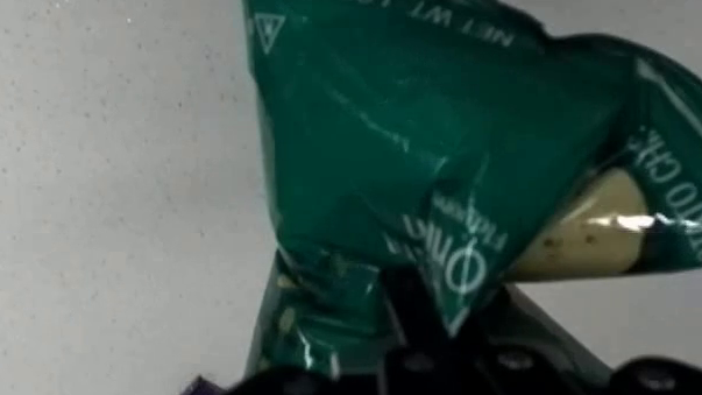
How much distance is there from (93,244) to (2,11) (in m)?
0.189

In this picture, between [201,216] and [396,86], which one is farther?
[201,216]

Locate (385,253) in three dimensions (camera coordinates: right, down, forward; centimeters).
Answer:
(0.6, 1.0, 15.6)

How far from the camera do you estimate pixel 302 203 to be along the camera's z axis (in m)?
0.158

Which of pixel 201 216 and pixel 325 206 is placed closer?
pixel 325 206

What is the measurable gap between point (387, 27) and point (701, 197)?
6.2 centimetres

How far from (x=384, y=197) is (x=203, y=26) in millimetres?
444

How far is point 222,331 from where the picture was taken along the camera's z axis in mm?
704

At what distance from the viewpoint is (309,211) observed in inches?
6.22

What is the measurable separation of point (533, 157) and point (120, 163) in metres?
0.503

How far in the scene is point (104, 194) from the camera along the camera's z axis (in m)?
0.618

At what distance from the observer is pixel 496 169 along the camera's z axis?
14.6cm

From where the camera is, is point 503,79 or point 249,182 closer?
point 503,79

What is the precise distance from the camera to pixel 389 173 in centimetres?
15.1

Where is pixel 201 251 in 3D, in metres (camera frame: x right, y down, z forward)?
(-0.118, 0.042, 0.659)

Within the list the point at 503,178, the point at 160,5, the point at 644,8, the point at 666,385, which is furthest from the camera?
the point at 644,8

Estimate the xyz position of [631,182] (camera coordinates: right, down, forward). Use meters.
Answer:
(0.049, -0.002, 0.155)

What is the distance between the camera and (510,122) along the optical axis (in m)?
0.148

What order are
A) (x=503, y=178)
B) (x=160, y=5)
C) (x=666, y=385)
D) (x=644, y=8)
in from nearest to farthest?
(x=666, y=385), (x=503, y=178), (x=160, y=5), (x=644, y=8)

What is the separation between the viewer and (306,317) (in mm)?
164

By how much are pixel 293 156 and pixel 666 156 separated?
0.212ft

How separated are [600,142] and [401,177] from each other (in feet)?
0.111

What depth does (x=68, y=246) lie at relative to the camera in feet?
2.087
